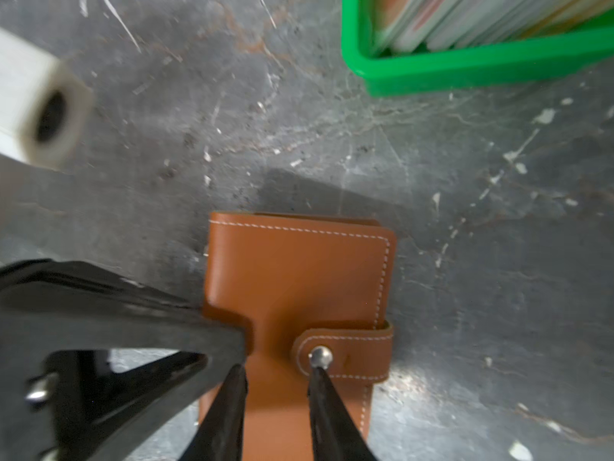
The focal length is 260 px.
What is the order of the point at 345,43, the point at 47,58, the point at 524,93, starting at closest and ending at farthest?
the point at 47,58
the point at 345,43
the point at 524,93

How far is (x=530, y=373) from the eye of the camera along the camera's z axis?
11.9 centimetres

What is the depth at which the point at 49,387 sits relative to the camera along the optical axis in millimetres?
69

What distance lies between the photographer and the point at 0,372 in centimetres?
5.9

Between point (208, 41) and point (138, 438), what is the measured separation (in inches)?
7.05

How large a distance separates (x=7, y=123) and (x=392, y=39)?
0.130m

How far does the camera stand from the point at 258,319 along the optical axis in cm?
10.1

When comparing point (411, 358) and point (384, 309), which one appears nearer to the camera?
point (384, 309)

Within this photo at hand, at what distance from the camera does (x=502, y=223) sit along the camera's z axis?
119 mm

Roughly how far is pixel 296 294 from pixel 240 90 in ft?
0.354

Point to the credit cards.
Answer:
(444, 24)

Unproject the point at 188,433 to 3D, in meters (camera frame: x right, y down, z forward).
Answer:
(-0.074, 0.118, 0.152)

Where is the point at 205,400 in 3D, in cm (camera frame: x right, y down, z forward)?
(-4.3, 6.6, 10.3)

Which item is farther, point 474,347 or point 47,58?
point 474,347

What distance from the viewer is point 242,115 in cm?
13.9

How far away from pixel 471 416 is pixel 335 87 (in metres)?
0.154

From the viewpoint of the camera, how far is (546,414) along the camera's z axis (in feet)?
0.389

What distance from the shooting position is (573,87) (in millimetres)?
113
